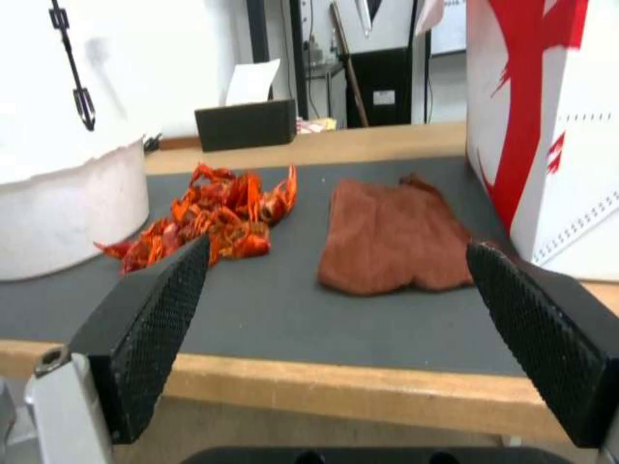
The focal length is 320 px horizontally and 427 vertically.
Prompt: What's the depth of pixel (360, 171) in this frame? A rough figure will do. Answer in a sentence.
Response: The range from the camera to pixel (360, 171) is 21 inches.

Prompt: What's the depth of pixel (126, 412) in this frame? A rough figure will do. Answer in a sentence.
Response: The range from the camera to pixel (126, 412) is 3 inches.

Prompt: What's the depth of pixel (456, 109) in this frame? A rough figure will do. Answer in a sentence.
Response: The range from the camera to pixel (456, 109) is 99 inches.

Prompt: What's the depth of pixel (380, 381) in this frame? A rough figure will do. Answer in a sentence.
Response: The range from the camera to pixel (380, 381) is 8 inches.

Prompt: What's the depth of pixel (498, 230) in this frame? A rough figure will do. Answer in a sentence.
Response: The range from the camera to pixel (498, 230) is 13 inches.

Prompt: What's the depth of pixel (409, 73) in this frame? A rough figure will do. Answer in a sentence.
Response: The range from the camera to pixel (409, 73) is 102 inches.

